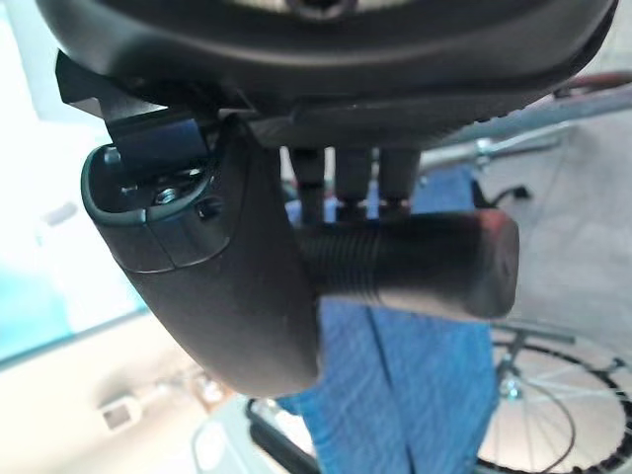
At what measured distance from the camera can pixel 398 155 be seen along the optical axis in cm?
12.9

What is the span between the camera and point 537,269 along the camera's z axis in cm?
70.7

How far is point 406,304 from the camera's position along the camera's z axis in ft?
0.293

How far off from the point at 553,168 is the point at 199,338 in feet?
2.624

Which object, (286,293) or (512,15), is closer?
(512,15)

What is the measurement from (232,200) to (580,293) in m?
0.871

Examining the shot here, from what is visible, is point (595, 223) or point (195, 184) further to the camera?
point (595, 223)

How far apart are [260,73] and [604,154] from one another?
0.785 m

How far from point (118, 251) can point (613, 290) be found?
0.879m

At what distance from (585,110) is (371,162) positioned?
0.332 m

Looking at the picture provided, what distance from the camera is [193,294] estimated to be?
0.058 metres

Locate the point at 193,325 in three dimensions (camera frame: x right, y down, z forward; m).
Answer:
(-0.026, 0.017, 0.064)

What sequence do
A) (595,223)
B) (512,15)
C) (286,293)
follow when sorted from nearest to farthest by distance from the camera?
(512,15) < (286,293) < (595,223)

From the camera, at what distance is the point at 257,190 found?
60 mm

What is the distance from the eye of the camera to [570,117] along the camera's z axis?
1.020ft

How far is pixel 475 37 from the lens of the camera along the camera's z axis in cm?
4.0

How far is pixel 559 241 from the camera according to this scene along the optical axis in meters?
0.660

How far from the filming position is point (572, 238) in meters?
0.642

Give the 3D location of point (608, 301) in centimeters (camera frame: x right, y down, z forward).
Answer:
(63.6, 11.8, 62.7)

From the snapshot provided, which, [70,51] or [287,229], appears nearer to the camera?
[70,51]

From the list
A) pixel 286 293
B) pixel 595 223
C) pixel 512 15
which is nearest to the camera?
pixel 512 15

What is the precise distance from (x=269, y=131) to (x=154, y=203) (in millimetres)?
40

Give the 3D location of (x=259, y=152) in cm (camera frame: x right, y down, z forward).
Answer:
(-1.1, -2.0, 6.3)
